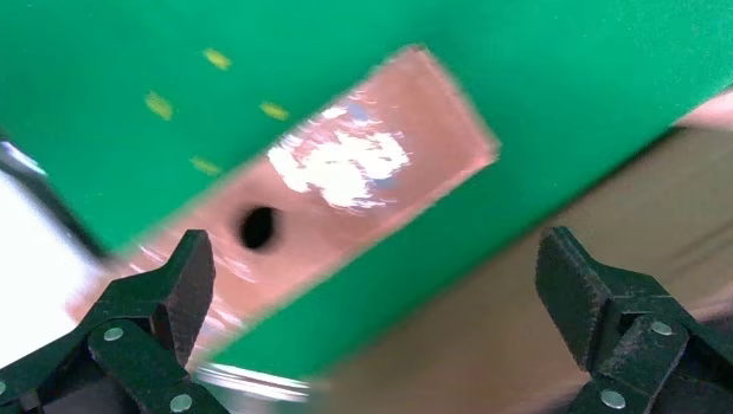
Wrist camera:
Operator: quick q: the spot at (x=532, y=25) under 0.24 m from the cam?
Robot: Nope
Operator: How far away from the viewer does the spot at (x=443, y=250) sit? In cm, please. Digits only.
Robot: 40.8
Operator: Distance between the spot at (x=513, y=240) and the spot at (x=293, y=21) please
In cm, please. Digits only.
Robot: 23.3
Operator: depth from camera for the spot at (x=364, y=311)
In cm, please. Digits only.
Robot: 42.8
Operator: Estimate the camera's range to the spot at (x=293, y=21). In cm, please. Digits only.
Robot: 37.5
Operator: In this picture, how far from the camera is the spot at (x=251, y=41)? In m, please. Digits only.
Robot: 0.381
